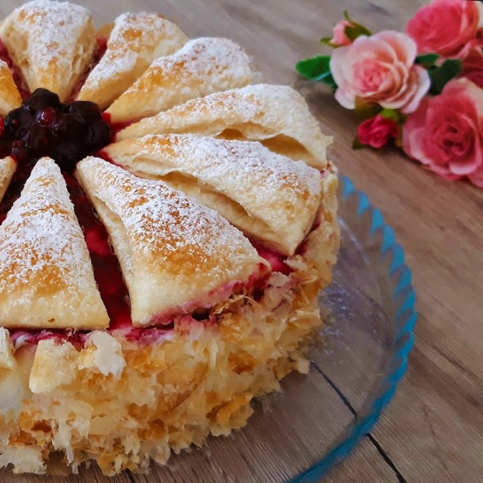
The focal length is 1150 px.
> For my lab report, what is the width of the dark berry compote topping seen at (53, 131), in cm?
4.4
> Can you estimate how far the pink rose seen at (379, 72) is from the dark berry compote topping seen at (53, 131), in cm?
24.5
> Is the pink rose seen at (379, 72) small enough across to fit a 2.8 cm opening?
no
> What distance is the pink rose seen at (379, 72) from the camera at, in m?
0.634
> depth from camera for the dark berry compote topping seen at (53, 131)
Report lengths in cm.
47.0
